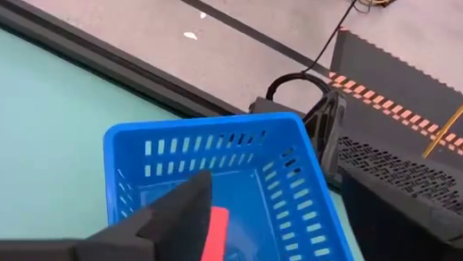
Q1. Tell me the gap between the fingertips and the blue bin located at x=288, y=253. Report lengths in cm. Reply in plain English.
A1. The blue bin located at x=288, y=253 is 10 cm away.

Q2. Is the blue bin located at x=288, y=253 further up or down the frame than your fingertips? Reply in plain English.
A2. The blue bin located at x=288, y=253 is further down in the frame.

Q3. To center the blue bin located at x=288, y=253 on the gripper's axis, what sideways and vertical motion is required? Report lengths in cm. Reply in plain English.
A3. The gripper should go 2 cm to the right and 9 cm down.

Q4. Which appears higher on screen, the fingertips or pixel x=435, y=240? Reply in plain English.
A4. The fingertips are higher in the frame.

